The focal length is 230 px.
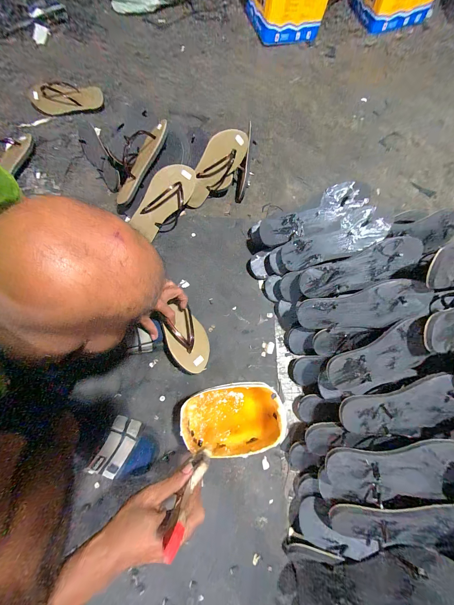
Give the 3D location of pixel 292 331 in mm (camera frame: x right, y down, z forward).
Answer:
(157, 70, 541)

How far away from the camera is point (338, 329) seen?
497mm

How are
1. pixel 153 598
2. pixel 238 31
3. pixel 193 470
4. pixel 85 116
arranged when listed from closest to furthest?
pixel 193 470 < pixel 153 598 < pixel 85 116 < pixel 238 31

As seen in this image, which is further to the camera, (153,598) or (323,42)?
(323,42)

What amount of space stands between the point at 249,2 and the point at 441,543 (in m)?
1.606

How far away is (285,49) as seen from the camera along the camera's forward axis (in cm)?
92.4

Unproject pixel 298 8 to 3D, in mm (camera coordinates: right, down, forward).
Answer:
(255, -1050, 832)

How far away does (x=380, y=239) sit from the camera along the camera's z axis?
1.609ft

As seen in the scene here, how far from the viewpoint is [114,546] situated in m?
0.273

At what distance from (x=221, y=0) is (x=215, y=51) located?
198 millimetres

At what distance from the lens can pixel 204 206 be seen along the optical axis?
693mm

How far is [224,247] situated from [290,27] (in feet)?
3.013

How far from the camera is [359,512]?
1.248 feet

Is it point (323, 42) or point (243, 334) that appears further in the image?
point (323, 42)

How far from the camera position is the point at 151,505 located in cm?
29.2

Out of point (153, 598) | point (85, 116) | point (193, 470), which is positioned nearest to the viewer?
point (193, 470)

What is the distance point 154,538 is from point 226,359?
1.103 ft

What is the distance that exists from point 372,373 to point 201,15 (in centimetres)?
143.2

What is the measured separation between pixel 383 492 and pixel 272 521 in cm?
22.2

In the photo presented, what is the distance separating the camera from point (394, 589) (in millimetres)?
344

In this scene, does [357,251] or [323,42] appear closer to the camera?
[357,251]

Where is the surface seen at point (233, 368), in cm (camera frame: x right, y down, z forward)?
(1.6, 16.2, 55.4)

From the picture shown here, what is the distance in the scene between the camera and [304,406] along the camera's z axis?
50.1 centimetres
